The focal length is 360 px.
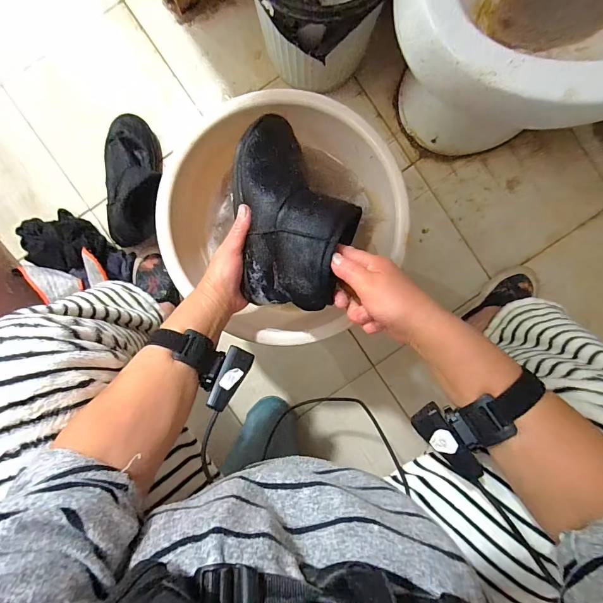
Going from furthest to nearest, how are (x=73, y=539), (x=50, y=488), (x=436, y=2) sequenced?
(x=436, y=2) → (x=50, y=488) → (x=73, y=539)

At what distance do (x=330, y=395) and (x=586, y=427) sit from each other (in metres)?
0.528

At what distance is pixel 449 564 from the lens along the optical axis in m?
0.246

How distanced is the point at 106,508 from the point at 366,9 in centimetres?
62.0

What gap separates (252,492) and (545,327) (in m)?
0.422

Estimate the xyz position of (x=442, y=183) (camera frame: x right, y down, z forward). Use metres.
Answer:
(0.289, -0.242, 0.748)

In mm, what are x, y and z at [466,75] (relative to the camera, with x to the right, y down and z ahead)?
(166, -228, 367)

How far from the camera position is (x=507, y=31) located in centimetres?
53.0

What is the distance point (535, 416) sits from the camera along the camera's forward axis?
0.288 m

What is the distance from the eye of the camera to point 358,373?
772 mm

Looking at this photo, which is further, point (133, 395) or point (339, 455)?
point (339, 455)

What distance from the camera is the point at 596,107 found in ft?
1.234

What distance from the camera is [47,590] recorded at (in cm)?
18.3

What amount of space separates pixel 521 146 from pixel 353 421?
67.5 centimetres

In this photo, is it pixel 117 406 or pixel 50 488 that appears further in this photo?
pixel 117 406

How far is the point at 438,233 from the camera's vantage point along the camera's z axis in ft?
2.488

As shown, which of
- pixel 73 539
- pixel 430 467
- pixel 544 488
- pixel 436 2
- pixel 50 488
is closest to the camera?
pixel 73 539

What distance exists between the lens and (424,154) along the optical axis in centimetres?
74.5

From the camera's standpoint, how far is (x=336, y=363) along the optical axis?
0.777 m

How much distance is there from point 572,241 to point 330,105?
1.973 ft

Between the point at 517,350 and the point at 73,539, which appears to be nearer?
the point at 73,539

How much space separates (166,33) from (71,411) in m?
0.761

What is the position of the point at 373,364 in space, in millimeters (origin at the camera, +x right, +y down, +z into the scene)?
(151, 133, 766)
